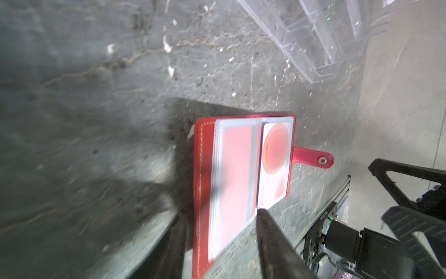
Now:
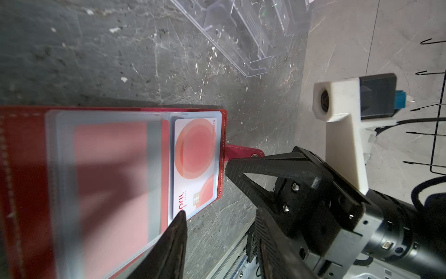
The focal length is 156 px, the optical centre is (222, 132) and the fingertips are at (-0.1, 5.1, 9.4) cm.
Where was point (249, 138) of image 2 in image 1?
[310, 142]
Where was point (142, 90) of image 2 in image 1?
[243, 101]
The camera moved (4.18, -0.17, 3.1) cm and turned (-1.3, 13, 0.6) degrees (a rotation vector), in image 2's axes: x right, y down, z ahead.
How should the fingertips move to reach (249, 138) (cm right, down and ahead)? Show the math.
Same point in image 1: (310, 142)
Lens distortion: small
With the camera's turn undone = (310, 142) rotated by (1.3, -13, -0.6) degrees = (268, 137)
Disparity in x = 268 − 249 = 19 px
Pixels from centre = 268 − 222 = 46 px
Depth = (focal length × move right − pixels from centre × move ahead) ÷ disparity = (156 × 4.18 − 46 × 3.1) ÷ 19 = (652.08 − 142.6) ÷ 19 = 509.48 ÷ 19 = 26.8 cm
Right of the camera = (x − centre x) × depth ÷ focal length = (249 − 222) × 26.8 ÷ 156 = 4.6 cm
Down from the camera = (y − centre y) × depth ÷ focal length = (138 − 132) × 26.8 ÷ 156 = 1.0 cm
From the fingertips = (right, down, depth) − fingertips = (4.6, 1.0, 26.8) − (-0.1, 5.1, 9.4) = (4.7, -4.1, 17.4) cm
Is that point where the fingertips would close? no
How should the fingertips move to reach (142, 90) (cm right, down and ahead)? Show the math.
Same point in image 1: (243, 101)
Lens distortion: small
With the camera's turn undone = (243, 101) rotated by (1.3, -13, -0.6) degrees = (207, 97)
Disparity in x = 207 − 142 = 65 px
Pixels from centre = 207 − 222 = -15 px
Depth = (focal length × move right − pixels from centre × move ahead) ÷ disparity = (156 × 4.18 − (-15) × 3.1) ÷ 65 = (652.08 − (-46.5)) ÷ 65 = 698.58 ÷ 65 = 10.7 cm
Right of the camera ≈ -5.5 cm
Down from the camera ≈ -2.7 cm
From the fingertips = (right, down, depth) − fingertips = (-5.5, -2.7, 10.7) − (-0.1, 5.1, 9.4) = (-5.4, -7.8, 1.3) cm
Is that point where the fingertips would close? no
